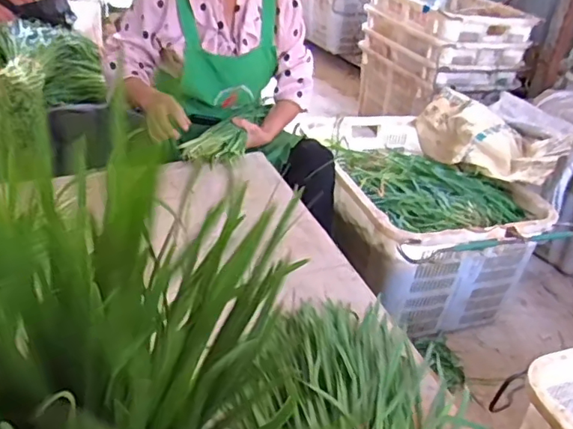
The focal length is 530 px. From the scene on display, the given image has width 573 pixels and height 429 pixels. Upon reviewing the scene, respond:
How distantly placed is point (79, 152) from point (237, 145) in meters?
0.403

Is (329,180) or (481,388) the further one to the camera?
(329,180)

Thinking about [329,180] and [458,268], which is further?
[329,180]

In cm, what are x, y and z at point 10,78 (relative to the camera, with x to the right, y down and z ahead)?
(-67.3, -32.7, 140.3)

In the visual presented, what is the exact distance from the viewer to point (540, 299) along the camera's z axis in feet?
4.842

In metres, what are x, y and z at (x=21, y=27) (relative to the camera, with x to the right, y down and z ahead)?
(-0.742, -0.520, 1.626)

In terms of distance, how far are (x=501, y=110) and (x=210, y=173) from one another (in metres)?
1.077

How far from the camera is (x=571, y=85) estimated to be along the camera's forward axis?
1.947 meters

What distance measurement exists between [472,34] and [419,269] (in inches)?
44.39

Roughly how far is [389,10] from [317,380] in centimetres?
184.4

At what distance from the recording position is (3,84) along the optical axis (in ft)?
4.615

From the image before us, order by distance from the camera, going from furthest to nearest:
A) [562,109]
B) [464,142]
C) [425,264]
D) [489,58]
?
[489,58] > [562,109] > [464,142] > [425,264]

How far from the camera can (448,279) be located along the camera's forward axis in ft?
3.931

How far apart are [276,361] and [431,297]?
25.25 inches

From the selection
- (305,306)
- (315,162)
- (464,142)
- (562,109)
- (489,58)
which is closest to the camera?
(305,306)

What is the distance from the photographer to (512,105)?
1701 millimetres

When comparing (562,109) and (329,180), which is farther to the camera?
(562,109)

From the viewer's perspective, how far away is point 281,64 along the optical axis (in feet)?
4.545

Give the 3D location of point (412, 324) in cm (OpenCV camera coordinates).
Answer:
(31.6, 27.5, 127.5)

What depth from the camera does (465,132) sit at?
4.877ft

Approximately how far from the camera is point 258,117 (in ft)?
4.716

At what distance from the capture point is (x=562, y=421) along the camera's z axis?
69.2 centimetres

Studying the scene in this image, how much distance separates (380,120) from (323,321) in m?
1.048
